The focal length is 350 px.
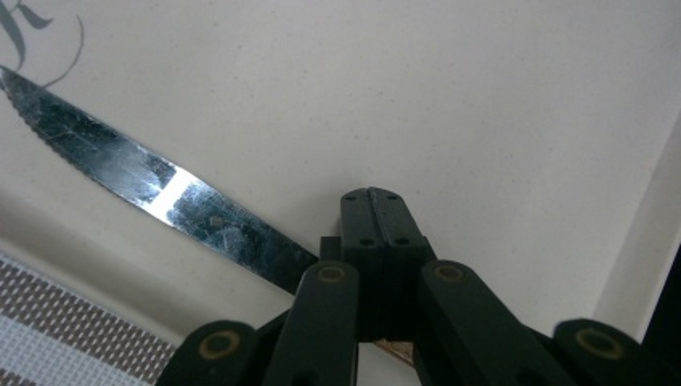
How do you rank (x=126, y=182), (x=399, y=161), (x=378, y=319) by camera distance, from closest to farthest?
(x=378, y=319) < (x=126, y=182) < (x=399, y=161)

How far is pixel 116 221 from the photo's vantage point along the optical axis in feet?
0.32

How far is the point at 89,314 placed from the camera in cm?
9.4

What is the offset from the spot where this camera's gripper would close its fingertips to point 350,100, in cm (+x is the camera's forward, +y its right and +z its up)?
(0.4, -0.6, 3.9)

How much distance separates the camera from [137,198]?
99 millimetres

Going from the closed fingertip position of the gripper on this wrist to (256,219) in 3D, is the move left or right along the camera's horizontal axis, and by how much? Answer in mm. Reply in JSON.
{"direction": "left", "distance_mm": 35}

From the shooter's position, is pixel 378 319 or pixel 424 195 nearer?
pixel 378 319

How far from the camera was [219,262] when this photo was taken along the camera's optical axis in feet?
0.34

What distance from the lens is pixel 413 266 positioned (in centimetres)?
7.5

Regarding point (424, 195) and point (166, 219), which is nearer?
point (166, 219)

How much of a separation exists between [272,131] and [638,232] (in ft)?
0.49

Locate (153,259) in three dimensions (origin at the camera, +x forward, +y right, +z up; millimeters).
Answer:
(99, -53, -19)

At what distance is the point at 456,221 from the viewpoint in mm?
124

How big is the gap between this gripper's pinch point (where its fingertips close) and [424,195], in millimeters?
22

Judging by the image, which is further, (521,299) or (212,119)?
(521,299)

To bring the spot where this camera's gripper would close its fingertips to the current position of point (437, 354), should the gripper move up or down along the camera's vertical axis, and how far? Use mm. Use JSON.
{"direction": "down", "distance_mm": 23}

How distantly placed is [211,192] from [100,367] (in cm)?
5.6

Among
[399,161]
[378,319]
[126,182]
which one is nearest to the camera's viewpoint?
[378,319]

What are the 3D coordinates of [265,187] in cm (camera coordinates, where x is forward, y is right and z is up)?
(10.8, -2.3, 0.2)

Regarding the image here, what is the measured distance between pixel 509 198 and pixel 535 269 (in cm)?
2.8

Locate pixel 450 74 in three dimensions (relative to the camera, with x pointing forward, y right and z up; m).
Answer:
(0.127, 0.040, 0.043)

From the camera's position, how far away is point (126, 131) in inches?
3.93

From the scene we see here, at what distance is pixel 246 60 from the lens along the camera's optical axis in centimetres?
11.0

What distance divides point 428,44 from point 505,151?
0.161ft

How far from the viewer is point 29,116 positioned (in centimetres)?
9.4

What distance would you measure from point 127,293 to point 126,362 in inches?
0.75
